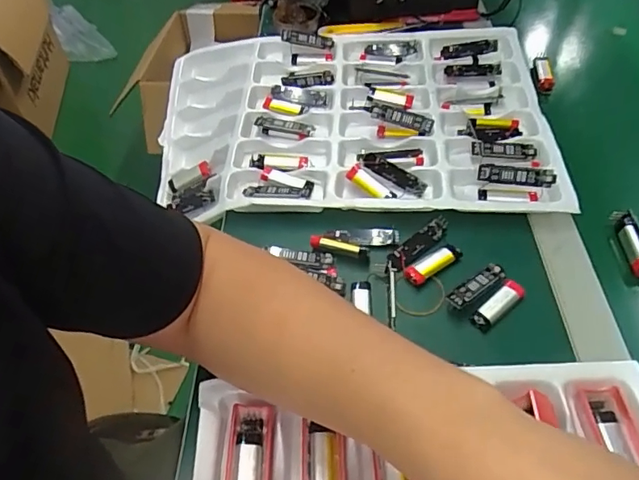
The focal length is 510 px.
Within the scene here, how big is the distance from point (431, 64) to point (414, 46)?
47 millimetres

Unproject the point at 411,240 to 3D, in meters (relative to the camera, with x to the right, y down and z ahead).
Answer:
(0.086, 0.000, 0.478)

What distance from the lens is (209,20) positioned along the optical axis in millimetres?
1642

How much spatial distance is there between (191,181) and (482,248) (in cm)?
33.0

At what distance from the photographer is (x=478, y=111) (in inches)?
23.62

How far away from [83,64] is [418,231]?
2318 millimetres

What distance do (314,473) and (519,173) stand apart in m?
0.326

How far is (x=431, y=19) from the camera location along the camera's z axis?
747 mm

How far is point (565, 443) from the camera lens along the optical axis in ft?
0.686

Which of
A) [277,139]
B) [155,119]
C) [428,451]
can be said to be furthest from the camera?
[155,119]

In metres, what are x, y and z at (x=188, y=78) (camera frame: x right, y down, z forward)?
(-0.180, -0.221, 0.698)

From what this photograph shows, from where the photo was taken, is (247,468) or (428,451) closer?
(428,451)

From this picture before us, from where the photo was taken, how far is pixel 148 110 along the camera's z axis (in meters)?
1.426

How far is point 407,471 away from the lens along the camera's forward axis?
0.233m

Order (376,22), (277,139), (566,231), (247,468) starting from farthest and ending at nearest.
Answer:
(376,22) > (277,139) > (566,231) > (247,468)

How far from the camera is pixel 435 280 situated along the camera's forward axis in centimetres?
45.4

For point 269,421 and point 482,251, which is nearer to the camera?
point 269,421

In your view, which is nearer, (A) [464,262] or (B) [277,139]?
(A) [464,262]

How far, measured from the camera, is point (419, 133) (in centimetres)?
55.9

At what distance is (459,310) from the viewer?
420 mm

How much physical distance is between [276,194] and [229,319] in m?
0.206

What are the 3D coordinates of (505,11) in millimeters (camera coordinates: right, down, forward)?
(269, -331, 737)

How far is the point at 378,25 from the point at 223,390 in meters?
0.577
